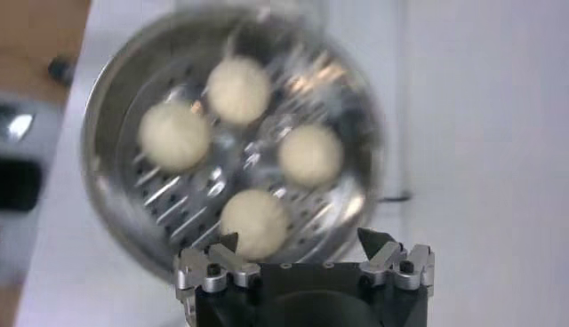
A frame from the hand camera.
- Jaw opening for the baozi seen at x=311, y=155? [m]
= 0.073
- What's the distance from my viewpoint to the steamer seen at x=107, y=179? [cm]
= 28.1
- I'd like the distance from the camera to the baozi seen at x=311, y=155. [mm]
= 329
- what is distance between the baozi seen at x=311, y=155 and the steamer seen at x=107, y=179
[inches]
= 8.2
